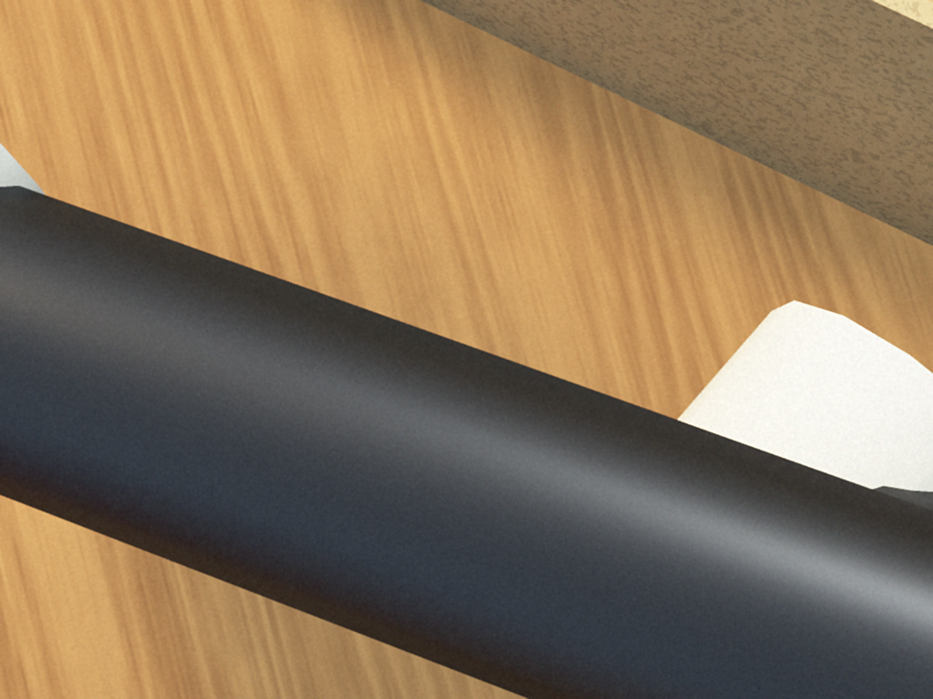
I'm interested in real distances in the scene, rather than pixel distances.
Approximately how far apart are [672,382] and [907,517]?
298mm

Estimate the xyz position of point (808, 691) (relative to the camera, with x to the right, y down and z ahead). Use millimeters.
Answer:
(79, 79, 664)

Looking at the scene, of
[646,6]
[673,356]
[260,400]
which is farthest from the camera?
[673,356]

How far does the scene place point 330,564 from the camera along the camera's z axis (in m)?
0.699

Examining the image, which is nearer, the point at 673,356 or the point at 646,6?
the point at 646,6

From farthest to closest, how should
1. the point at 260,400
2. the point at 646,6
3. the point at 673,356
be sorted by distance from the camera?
1. the point at 673,356
2. the point at 646,6
3. the point at 260,400

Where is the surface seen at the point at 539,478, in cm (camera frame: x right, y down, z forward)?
(1.7, 3.1, 68.4)

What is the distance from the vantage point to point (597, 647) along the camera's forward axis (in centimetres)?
67.9

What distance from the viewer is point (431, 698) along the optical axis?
0.951 meters

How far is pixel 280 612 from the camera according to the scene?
959 millimetres

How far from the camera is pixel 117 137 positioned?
1003 millimetres

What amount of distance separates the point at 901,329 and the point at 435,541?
339 millimetres

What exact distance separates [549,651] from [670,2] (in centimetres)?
29.0

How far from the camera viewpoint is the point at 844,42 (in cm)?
87.0

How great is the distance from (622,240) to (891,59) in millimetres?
156

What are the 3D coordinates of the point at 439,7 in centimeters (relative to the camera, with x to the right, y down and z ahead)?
(-0.9, -12.1, 101.3)

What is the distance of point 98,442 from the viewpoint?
0.709 meters

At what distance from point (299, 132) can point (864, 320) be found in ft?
0.677

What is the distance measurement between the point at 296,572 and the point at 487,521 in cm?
5.4

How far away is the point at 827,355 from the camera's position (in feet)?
2.489

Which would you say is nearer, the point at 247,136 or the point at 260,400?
the point at 260,400

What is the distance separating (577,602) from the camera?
67.8 cm
